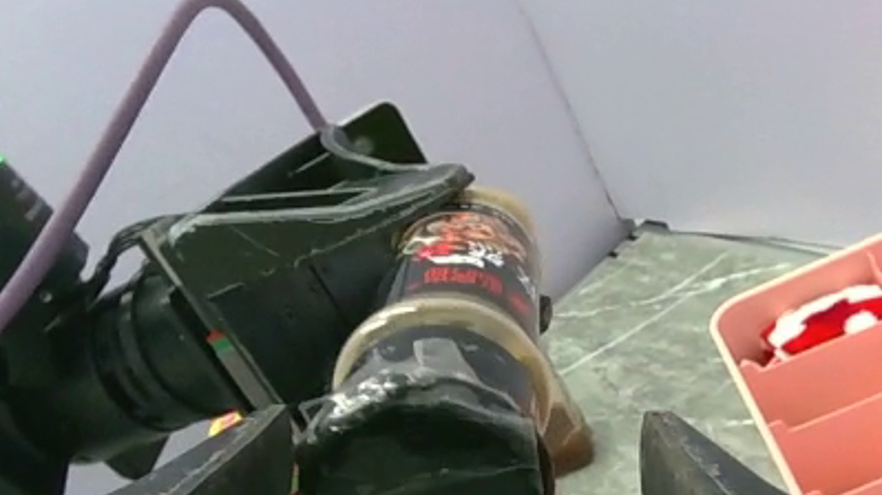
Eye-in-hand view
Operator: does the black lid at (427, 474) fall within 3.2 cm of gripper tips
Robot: Yes
